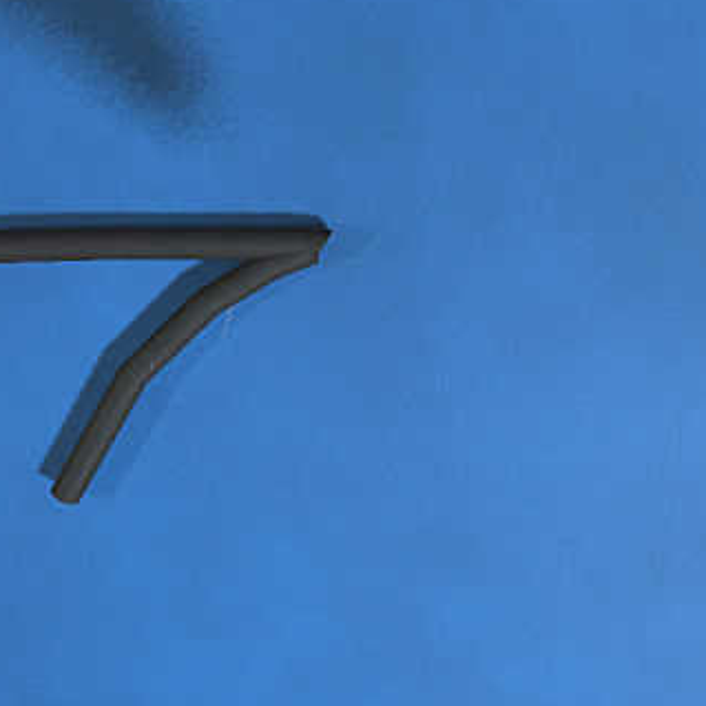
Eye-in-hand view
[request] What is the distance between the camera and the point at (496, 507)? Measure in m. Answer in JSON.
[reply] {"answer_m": 0.196}
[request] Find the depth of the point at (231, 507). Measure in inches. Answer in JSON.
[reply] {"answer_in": 7.8}
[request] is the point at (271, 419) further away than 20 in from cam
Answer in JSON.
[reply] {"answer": false}
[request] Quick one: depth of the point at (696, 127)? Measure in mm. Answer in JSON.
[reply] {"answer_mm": 175}
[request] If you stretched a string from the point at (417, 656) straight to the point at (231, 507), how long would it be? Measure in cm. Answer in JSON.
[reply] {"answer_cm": 4.9}
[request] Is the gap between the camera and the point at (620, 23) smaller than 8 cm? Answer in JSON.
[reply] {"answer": false}
